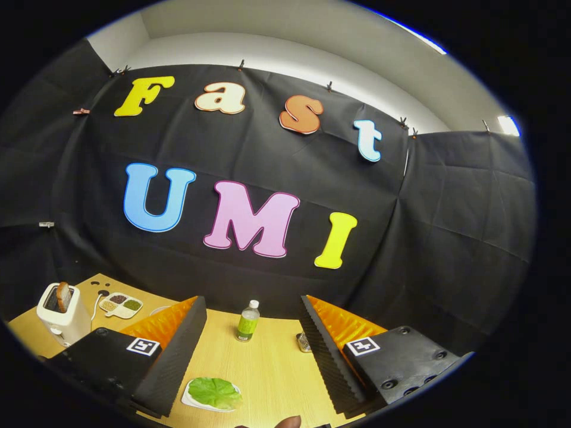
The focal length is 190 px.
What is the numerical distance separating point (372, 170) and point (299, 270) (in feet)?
2.122

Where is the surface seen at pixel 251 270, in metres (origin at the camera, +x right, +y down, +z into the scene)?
(-0.137, 0.267, 0.766)

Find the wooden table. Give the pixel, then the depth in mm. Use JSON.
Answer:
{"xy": [264, 362], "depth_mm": 437}

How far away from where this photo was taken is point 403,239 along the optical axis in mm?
879

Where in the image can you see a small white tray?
[193,402]

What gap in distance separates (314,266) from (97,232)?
1051mm

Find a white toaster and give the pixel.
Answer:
[65, 318]

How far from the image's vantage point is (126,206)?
24.77 inches

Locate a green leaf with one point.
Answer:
[215, 392]

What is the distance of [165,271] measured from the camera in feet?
2.263

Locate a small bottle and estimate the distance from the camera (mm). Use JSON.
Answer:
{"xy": [247, 321], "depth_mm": 519}

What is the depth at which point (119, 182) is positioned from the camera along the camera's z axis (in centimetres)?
61.4

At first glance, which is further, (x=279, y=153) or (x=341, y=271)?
(x=341, y=271)

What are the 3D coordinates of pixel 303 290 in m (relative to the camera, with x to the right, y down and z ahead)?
(0.089, 0.397, 0.827)

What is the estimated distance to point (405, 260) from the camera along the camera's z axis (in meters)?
0.838

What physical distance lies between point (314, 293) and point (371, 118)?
108.7 cm

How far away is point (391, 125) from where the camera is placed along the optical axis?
2.998ft

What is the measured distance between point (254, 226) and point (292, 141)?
44.1cm

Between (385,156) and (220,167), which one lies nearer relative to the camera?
(220,167)

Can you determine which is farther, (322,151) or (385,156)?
(385,156)

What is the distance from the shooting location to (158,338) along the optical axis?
0.209ft

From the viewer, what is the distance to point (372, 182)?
0.877 m
